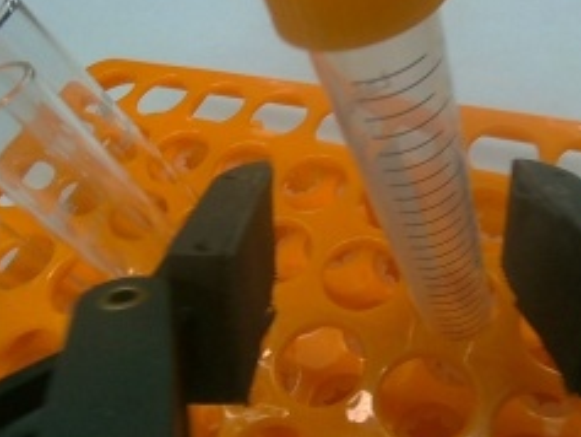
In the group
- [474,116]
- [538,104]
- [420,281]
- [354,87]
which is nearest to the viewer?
[354,87]

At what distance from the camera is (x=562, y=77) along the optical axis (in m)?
0.212

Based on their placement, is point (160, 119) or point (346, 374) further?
point (160, 119)

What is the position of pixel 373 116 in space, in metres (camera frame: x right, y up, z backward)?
(0.010, 0.013, -0.065)

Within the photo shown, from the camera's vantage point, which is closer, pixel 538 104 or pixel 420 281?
pixel 420 281

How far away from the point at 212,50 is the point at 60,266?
0.171m

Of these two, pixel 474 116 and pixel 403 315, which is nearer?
pixel 403 315

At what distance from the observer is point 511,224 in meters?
0.089

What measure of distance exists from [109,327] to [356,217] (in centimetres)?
7.9

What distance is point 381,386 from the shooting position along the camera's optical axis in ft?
0.347

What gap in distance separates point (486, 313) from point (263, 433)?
5.1cm

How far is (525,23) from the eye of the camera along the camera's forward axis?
0.784ft

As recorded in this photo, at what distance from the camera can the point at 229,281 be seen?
0.070 m

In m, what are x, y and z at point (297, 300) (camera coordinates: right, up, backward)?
(0.002, -0.019, -0.122)

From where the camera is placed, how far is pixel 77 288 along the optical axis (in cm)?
14.4

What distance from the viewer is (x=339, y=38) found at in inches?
2.16

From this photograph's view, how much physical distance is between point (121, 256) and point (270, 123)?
3.45 inches

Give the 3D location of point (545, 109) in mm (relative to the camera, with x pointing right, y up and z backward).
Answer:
(103, 44, -203)

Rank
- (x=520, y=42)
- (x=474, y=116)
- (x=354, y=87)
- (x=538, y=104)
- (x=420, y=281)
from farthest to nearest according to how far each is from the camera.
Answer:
(x=520, y=42), (x=538, y=104), (x=474, y=116), (x=420, y=281), (x=354, y=87)

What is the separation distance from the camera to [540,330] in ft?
0.266

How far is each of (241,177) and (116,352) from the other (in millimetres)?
39

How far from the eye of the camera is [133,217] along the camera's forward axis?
0.315 ft

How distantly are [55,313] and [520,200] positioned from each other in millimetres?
112
